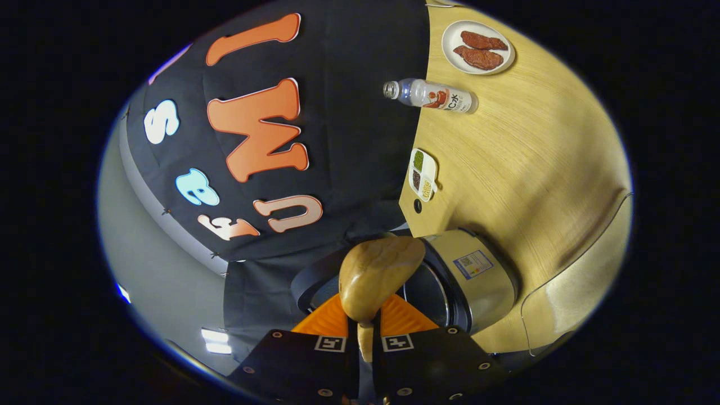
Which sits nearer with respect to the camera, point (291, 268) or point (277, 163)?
point (277, 163)

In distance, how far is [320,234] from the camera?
883 mm

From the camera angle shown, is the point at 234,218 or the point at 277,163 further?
the point at 234,218

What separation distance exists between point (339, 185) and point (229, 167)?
44.1 cm

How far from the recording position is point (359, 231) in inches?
35.92

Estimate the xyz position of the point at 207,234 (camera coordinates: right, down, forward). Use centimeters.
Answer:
(-90.2, 18.8, 76.7)

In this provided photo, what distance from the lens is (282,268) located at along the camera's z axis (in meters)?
1.019

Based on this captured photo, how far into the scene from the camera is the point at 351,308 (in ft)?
0.284

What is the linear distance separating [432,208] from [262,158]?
60.2cm

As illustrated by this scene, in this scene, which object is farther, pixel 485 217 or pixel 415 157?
pixel 415 157

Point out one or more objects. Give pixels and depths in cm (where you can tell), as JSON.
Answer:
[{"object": "table", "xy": [534, 157]}, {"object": "wooden spoon", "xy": [378, 275]}, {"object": "bottle", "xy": [433, 96], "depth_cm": 22.9}, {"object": "plate", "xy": [478, 45]}, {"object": "rice cooker", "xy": [478, 281], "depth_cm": 19.8}, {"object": "clear container", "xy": [579, 304]}]

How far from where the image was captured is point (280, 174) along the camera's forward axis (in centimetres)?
60.2

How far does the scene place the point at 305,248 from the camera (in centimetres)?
92.7

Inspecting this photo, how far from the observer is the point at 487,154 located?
27.8 cm

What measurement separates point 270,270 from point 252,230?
0.387 metres

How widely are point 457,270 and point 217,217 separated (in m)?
0.991

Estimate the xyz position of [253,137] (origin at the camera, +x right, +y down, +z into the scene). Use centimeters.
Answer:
(-33.4, -24.4, 45.5)

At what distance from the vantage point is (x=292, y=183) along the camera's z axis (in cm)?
64.3
